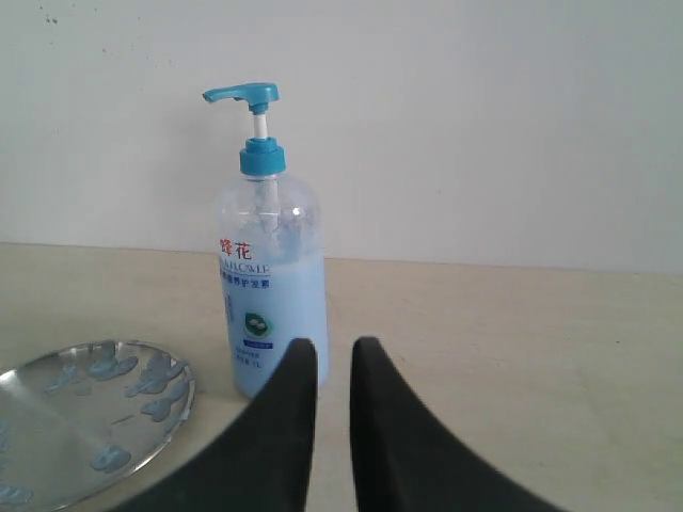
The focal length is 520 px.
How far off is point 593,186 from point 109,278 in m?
0.622

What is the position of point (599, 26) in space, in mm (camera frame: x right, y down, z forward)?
(267, -213, 547)

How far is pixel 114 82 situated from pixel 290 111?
0.754ft

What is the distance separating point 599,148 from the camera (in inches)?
23.65

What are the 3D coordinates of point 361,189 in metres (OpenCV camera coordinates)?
(0.028, -0.057, 0.677)

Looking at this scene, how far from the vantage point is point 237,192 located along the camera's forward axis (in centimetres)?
40.9

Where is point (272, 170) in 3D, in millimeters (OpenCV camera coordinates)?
(-51, -48, 399)

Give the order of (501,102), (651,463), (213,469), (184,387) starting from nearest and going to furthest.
1. (213,469)
2. (651,463)
3. (184,387)
4. (501,102)

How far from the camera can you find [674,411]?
427 mm

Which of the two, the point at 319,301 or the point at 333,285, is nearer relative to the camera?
the point at 319,301

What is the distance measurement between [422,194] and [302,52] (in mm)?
224

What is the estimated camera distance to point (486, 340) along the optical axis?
532 mm

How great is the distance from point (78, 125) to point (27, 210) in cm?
17.7

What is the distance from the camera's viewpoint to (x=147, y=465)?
1.304 ft

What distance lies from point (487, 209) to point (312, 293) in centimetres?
31.4

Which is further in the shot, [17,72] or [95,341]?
[17,72]

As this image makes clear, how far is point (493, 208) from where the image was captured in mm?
656

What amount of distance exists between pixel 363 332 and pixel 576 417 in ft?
0.709

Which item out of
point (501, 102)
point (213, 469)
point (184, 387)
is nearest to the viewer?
point (213, 469)

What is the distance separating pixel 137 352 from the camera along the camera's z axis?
525mm

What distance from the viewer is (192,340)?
1.824 feet

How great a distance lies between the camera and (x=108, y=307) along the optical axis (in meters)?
0.631

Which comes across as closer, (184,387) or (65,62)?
(184,387)
